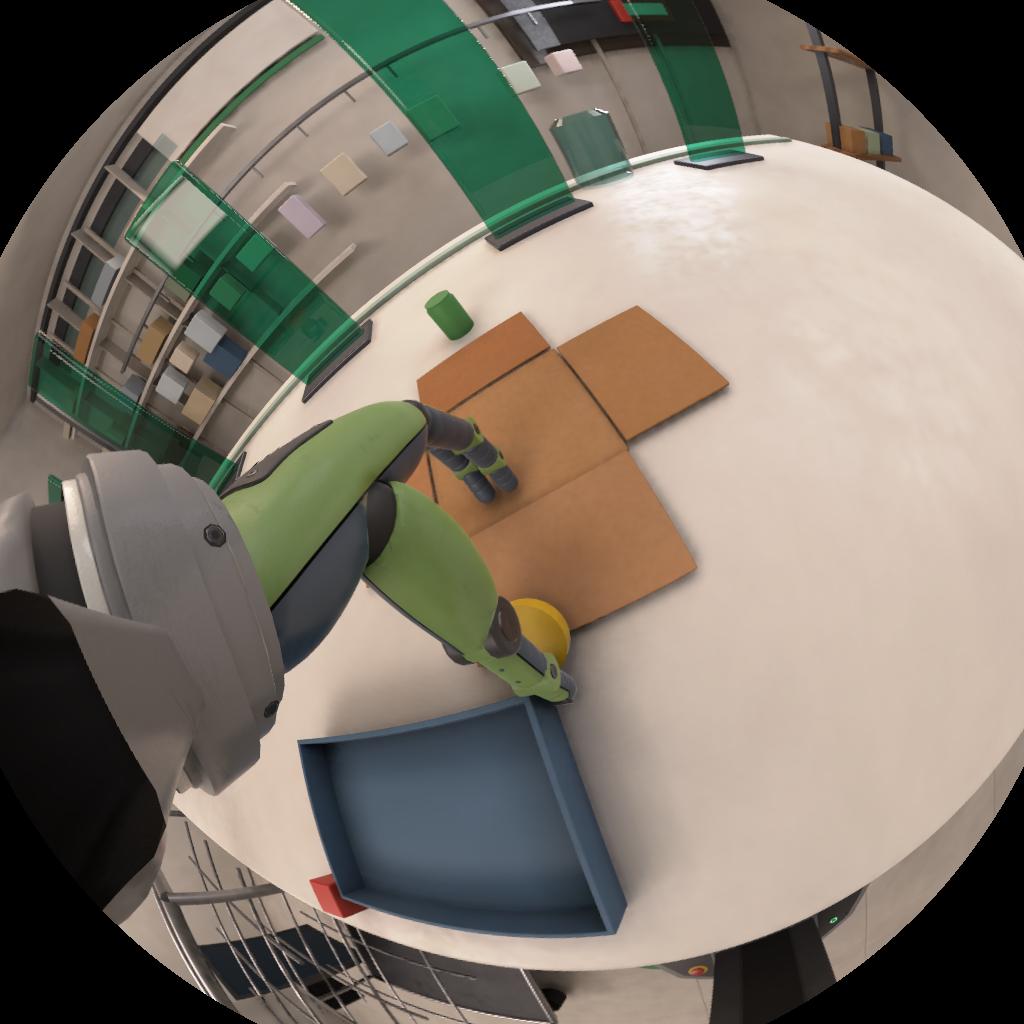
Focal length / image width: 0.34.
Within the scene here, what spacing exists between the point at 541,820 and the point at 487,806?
3.4cm

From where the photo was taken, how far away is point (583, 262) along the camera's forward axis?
0.321m

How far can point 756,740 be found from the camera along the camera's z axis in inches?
4.34

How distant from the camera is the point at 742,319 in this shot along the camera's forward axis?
200 millimetres

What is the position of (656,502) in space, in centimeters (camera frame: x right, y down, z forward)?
(8.0, -0.5, 18.0)

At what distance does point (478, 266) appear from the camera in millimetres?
442

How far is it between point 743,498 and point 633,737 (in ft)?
0.459

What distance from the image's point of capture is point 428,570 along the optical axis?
0.082 m

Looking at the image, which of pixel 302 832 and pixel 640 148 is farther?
pixel 640 148

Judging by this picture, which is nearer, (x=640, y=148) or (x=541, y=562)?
(x=541, y=562)

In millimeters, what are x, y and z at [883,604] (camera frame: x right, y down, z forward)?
(192, 48, 98)

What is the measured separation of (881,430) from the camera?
122 mm

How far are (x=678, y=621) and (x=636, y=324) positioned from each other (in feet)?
0.736

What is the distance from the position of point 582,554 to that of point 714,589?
2.97 inches

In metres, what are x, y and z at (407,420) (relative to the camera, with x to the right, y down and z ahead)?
(-0.033, -0.029, 0.103)

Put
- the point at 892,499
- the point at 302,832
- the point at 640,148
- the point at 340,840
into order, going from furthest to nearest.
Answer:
the point at 640,148 > the point at 302,832 > the point at 340,840 > the point at 892,499

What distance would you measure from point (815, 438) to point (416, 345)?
437 millimetres

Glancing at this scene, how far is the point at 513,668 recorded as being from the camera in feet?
0.377

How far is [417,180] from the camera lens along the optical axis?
1317 millimetres

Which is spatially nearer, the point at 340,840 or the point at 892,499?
the point at 892,499

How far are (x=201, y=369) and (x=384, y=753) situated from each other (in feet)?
9.794

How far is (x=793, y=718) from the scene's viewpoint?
10.5 cm

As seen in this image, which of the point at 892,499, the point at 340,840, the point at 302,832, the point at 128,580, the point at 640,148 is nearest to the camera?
the point at 128,580
